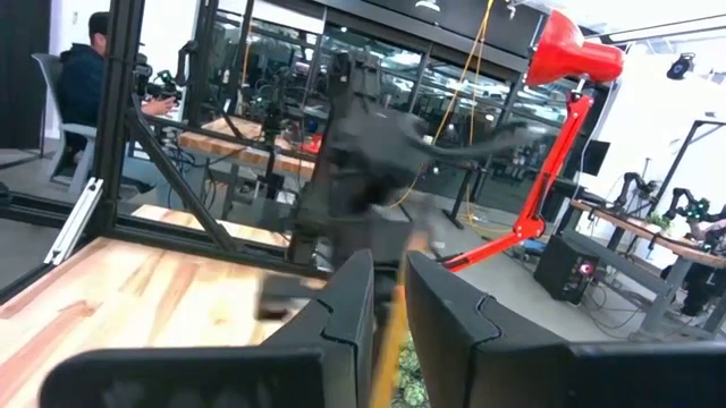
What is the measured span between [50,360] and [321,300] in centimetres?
48.4

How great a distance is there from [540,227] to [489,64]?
15.870ft

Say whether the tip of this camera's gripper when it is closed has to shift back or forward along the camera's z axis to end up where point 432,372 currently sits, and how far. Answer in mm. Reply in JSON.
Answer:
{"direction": "back", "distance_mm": 27}

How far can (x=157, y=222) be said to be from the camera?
0.72m

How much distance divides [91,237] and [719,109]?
4998mm

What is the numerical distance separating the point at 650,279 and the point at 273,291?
3338mm

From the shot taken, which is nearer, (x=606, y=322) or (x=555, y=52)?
(x=555, y=52)

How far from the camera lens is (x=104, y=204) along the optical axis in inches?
25.04

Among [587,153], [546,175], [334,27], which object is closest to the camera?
[546,175]

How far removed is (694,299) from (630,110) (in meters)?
2.35

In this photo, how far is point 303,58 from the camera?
4498 millimetres

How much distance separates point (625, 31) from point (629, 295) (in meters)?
3.17

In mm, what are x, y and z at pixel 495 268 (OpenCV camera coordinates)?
(1308, 632, 3560)

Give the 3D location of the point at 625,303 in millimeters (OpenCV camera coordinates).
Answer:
(2377, 899, 3266)

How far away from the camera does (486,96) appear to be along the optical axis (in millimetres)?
4995

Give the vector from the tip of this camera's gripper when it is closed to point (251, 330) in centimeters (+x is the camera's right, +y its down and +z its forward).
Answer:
(-16.8, 16.7, 42.5)

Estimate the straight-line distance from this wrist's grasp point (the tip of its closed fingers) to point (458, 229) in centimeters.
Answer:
450.8

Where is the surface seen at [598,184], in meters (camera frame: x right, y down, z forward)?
(2.464, -0.191, 3.781)

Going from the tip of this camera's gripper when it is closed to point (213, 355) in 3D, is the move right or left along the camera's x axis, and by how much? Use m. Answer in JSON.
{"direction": "left", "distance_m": 0.024}

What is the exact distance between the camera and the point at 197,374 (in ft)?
0.11

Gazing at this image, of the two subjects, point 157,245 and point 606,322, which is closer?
point 157,245

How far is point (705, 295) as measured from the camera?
286.3 centimetres

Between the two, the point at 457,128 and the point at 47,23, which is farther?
the point at 457,128

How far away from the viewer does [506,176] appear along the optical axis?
511.0 cm

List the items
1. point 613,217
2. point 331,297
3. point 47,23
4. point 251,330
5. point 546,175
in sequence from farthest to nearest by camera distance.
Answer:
point 613,217
point 47,23
point 546,175
point 251,330
point 331,297

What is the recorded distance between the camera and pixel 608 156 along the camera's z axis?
4.11 m

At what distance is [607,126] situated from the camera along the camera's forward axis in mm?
4420
